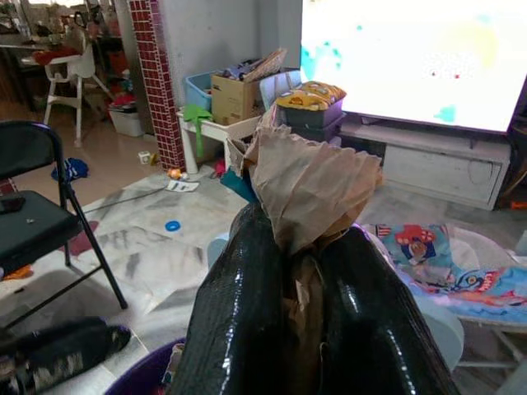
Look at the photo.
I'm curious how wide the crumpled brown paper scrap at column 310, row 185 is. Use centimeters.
2.5 centimeters
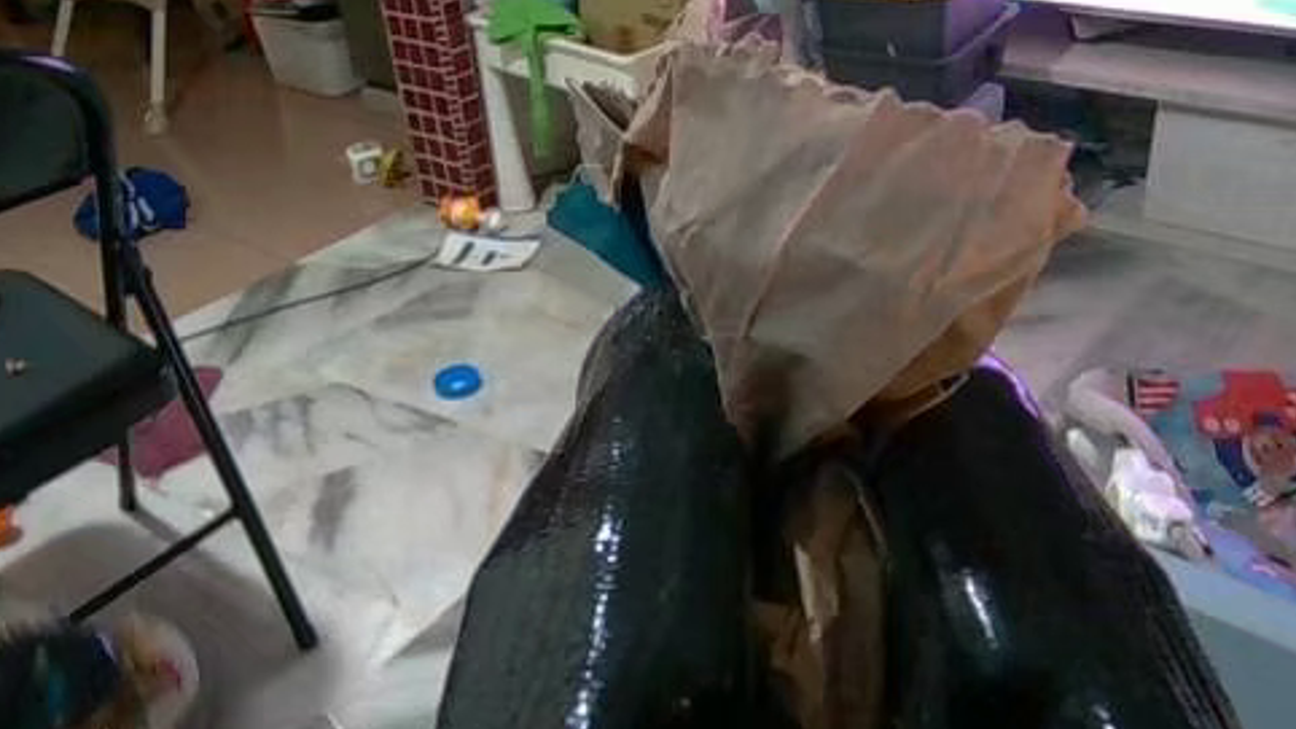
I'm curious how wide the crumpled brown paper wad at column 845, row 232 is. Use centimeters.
2.3 centimeters
